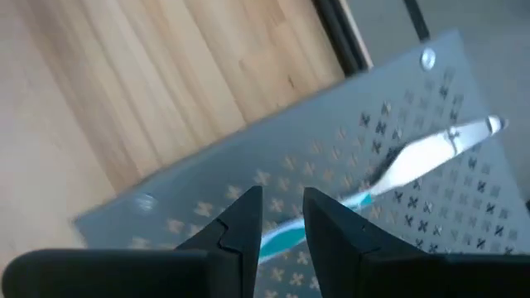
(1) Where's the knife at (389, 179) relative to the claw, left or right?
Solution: right
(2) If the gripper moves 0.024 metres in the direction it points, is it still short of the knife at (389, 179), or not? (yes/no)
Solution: Yes
